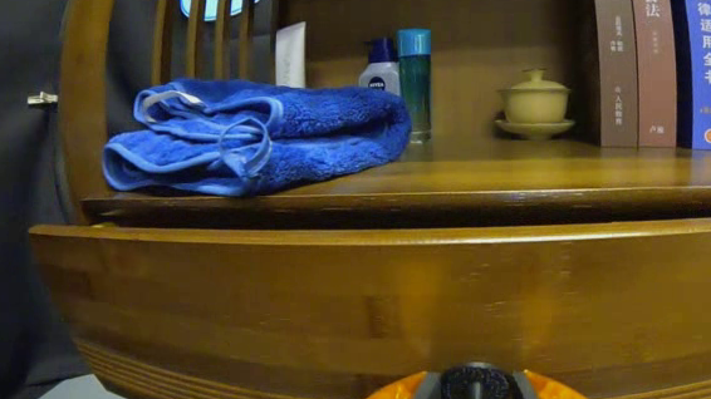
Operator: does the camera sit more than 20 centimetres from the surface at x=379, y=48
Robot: yes
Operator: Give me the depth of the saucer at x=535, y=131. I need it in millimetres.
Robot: 386 millimetres
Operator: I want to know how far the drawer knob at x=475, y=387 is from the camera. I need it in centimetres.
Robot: 12.2 centimetres
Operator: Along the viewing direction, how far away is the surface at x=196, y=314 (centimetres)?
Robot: 16.9 centimetres
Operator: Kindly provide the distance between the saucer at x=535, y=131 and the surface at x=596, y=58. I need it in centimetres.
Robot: 11.1 centimetres
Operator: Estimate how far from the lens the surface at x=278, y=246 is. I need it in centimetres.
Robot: 14.8 centimetres
